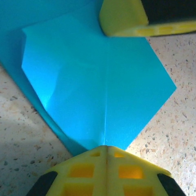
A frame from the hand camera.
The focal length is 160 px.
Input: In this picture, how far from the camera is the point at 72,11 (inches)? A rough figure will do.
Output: 4 in
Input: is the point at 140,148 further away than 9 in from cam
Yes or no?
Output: No
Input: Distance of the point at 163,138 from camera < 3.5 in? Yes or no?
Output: No
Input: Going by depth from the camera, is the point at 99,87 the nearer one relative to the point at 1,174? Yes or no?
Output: No
